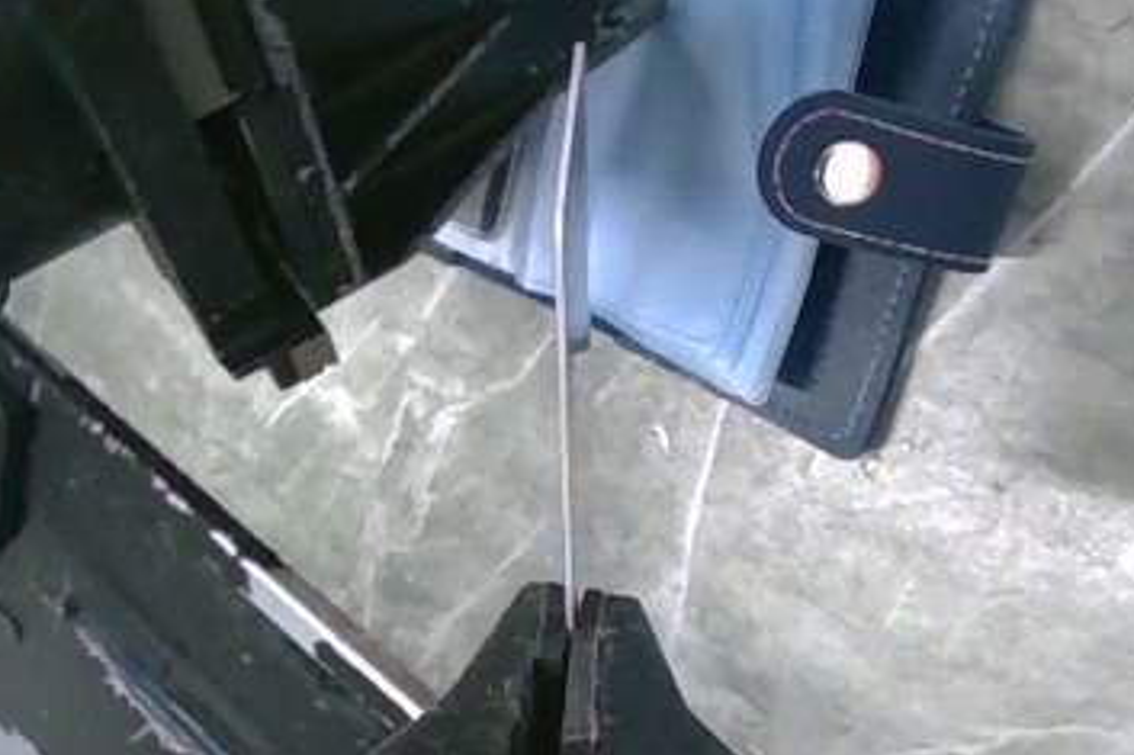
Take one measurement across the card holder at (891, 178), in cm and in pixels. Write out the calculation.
Physical size ≈ 3.7 cm
Edges: (781, 117), (1027, 166)
Apparent size = √((1027 - 781)² + (166 - 117)²) = 251 px
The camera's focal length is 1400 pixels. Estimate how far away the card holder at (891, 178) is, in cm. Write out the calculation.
Distance from the camera = focal length × physical size / apparent size = 1400 × 3.7 / 251 = 20.6 cm
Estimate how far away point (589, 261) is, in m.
0.265
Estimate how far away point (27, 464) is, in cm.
42.3
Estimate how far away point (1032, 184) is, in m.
0.223
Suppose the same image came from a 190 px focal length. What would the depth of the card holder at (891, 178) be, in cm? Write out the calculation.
Distance from the camera = focal length × physical size / apparent size = 190 × 3.7 / 251 = 2.8 cm
